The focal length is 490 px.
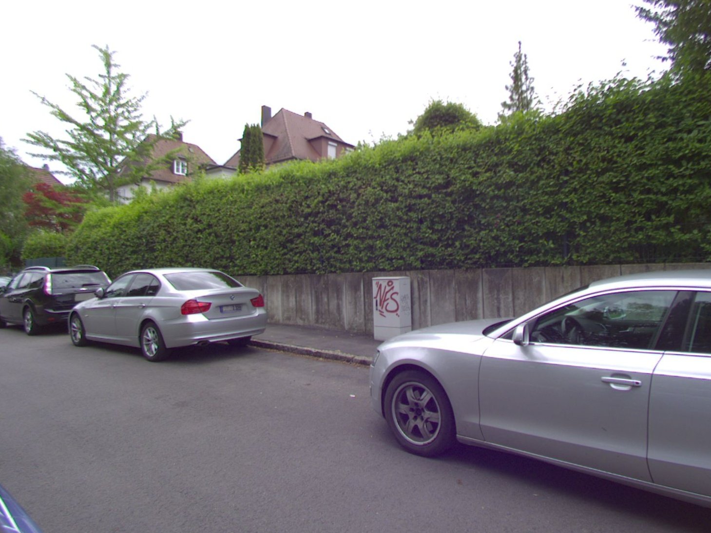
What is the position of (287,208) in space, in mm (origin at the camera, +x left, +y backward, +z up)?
(1475, -10701, 1229)

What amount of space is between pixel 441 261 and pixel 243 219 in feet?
18.3

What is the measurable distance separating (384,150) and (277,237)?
326cm

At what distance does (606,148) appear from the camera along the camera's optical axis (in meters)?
7.31

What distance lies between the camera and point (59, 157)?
1089 inches

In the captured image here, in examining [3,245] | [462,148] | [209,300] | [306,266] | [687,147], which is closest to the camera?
[687,147]

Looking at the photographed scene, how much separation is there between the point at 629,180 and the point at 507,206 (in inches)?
67.3

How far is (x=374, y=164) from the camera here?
30.2ft

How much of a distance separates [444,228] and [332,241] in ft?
9.84

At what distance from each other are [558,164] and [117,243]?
544 inches

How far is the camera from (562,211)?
676 centimetres

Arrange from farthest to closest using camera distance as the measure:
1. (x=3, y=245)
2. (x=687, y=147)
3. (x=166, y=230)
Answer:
1. (x=3, y=245)
2. (x=166, y=230)
3. (x=687, y=147)

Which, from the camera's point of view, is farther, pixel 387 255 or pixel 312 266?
pixel 312 266

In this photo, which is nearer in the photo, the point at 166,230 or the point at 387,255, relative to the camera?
the point at 387,255

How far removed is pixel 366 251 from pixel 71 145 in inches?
945

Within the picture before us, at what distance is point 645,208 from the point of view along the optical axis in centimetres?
588

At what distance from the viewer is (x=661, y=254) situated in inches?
235

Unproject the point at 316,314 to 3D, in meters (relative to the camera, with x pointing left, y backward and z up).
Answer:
(0.79, -10.02, -0.96)

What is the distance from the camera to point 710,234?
6451 mm

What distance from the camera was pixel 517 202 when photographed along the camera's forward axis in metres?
7.06

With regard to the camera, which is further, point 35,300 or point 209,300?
point 35,300

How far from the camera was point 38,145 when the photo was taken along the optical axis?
29.0 metres

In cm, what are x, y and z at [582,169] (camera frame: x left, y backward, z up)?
(-363, -756, 151)
